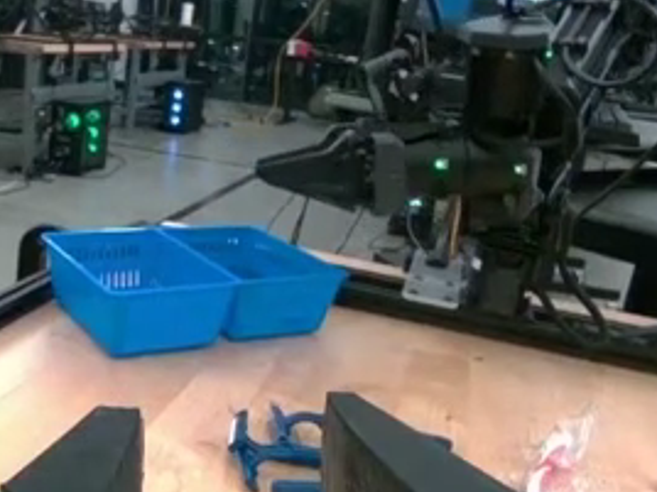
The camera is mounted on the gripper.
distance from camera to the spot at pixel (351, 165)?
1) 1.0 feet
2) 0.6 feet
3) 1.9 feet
3
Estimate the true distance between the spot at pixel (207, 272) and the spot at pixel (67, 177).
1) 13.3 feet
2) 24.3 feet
1
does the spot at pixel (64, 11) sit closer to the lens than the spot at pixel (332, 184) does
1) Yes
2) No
2
